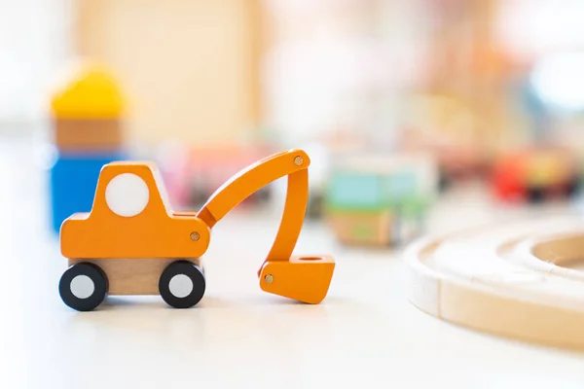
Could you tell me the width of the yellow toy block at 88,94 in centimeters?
3.7
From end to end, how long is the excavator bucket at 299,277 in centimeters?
2.9
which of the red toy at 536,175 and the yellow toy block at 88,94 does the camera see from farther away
red toy
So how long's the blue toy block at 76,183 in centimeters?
4.6
